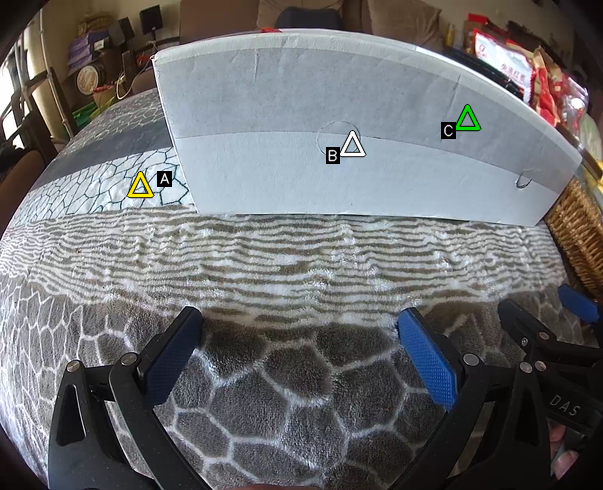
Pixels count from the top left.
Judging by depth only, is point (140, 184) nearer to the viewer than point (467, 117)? No.
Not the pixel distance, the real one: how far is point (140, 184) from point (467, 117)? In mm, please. Roughly 250 millimetres.
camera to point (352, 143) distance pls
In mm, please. Roughly 100 millimetres.
